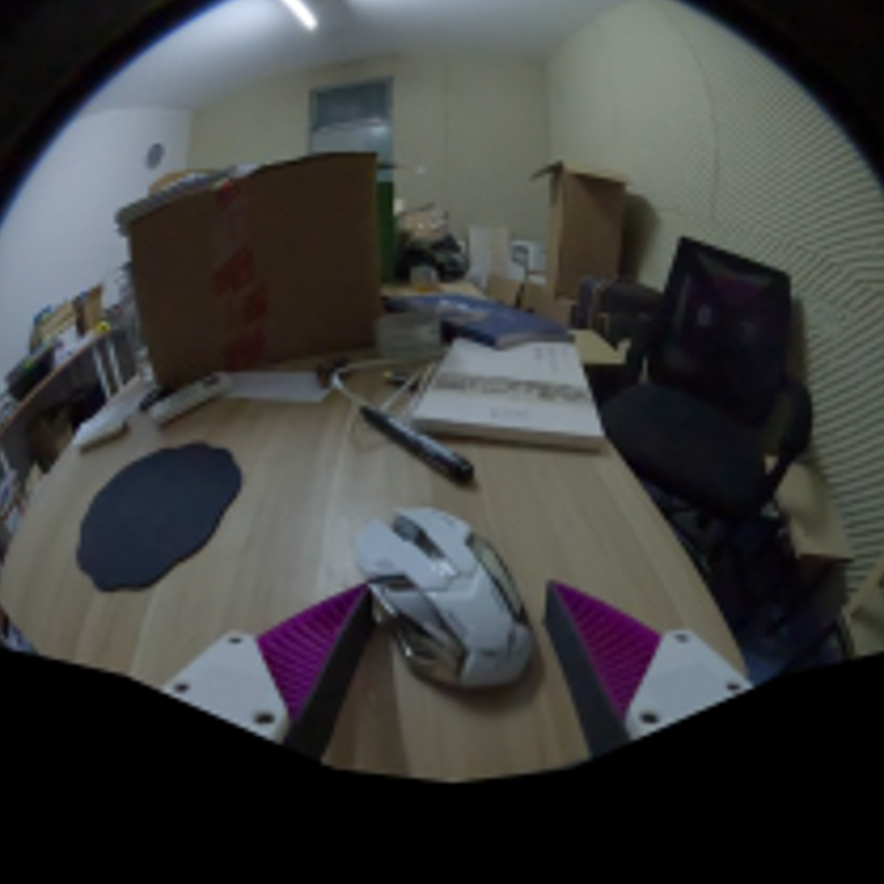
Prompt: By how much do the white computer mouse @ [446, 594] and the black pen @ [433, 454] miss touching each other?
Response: 94 mm

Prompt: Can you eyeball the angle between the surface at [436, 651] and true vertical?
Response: 31°

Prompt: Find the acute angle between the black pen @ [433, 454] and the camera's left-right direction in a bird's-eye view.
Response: 47°

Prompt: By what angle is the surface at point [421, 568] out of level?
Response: 9°

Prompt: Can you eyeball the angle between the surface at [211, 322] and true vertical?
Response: 1°

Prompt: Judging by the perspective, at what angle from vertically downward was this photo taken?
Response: 55°

